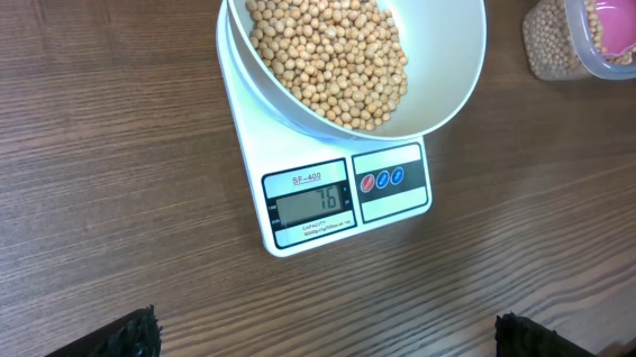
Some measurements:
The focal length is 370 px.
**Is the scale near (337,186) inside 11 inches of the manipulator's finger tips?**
Yes.

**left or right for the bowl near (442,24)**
From the hand's current position, the bowl near (442,24) is to the right.

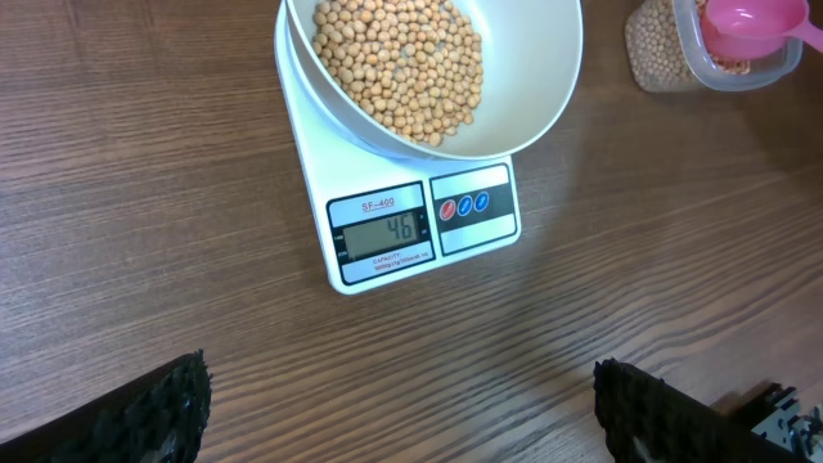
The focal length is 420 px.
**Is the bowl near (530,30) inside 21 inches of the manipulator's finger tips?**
Yes.

